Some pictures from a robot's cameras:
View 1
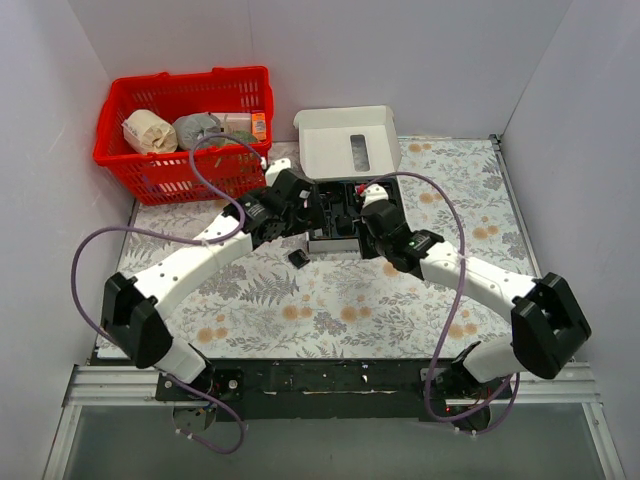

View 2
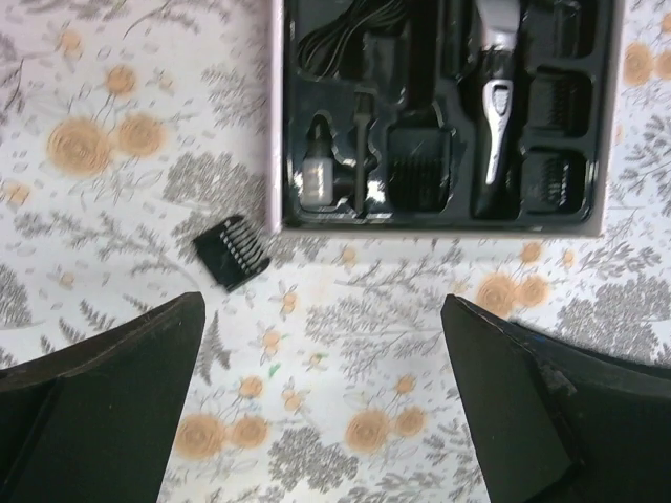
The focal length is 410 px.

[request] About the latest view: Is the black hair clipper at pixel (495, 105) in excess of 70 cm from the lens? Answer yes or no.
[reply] no
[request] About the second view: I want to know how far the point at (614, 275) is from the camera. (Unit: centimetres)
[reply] In camera coordinates, the point at (614, 275) has a depth of 42.2 cm.
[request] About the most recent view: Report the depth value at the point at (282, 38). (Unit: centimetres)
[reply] Seen from the camera, the point at (282, 38) lies at a depth of 25.4 cm.
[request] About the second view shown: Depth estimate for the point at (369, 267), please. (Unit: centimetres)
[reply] The point at (369, 267) appears at a camera distance of 35.1 cm.
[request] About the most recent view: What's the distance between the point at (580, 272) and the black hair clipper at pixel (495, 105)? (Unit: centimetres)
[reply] distance from the point at (580, 272) to the black hair clipper at pixel (495, 105) is roughly 21.0 cm
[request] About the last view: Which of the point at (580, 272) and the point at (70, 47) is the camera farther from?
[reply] Comparing the point at (70, 47) and the point at (580, 272), the more distant object is the point at (580, 272).
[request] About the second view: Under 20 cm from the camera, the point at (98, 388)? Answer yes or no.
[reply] yes
